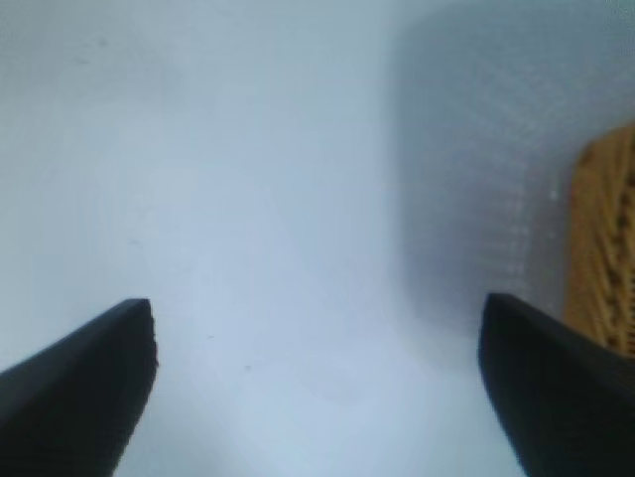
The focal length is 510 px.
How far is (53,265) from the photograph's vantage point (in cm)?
28.5

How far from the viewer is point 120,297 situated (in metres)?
0.291

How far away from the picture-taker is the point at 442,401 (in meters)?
0.311

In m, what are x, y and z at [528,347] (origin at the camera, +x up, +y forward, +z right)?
(-0.024, 0.101, 0.040)

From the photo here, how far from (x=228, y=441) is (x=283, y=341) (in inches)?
3.13

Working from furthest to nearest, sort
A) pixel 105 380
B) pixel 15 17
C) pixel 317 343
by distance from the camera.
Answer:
1. pixel 317 343
2. pixel 15 17
3. pixel 105 380

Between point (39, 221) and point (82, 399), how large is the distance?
0.218m

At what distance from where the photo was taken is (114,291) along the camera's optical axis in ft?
0.950

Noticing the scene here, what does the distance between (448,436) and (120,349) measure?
267 millimetres

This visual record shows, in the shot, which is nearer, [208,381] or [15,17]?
[15,17]

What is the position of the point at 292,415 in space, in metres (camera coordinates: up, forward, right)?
(-0.117, 0.315, -0.019)

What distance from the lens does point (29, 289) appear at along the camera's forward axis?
28.9cm

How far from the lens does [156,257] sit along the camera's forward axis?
0.283m

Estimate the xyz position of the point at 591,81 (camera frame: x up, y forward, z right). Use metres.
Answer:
(0.070, 0.254, 0.132)

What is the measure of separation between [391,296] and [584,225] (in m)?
0.105

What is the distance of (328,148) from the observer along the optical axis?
0.264m

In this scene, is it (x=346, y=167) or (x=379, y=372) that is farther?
(x=379, y=372)

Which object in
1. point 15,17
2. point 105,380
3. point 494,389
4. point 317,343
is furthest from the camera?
point 317,343

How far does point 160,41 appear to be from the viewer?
24.7cm

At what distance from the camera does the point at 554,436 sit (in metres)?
0.093

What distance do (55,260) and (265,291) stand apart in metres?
0.116

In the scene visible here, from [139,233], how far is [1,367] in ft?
0.405

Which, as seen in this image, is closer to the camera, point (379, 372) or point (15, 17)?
point (15, 17)
